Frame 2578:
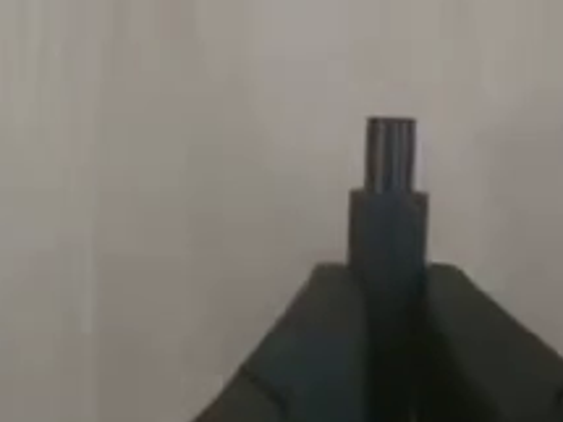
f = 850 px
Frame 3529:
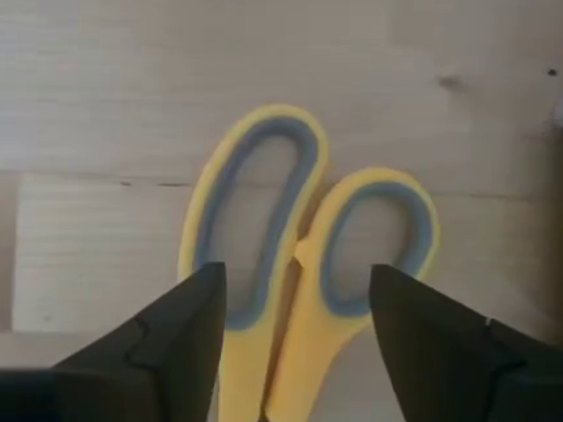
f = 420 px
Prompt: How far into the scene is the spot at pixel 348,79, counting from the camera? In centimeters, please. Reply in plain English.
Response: Roughly 13.5 centimeters.

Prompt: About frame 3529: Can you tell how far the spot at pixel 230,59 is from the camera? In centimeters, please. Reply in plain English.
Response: Estimated at 13.1 centimeters.

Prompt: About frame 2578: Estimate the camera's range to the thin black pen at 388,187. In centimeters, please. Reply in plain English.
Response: I'd estimate 9.4 centimeters.

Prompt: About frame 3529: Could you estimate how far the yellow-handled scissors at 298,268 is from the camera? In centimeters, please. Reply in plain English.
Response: Estimated at 13.3 centimeters.

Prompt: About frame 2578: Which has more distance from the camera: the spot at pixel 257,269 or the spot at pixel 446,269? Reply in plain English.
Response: The spot at pixel 257,269 is the more distant one.

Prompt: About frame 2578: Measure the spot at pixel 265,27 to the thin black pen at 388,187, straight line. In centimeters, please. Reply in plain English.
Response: Straight line: 6.6 centimeters.

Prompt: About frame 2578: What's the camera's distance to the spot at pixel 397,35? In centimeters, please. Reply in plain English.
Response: Looks like 14.8 centimeters.

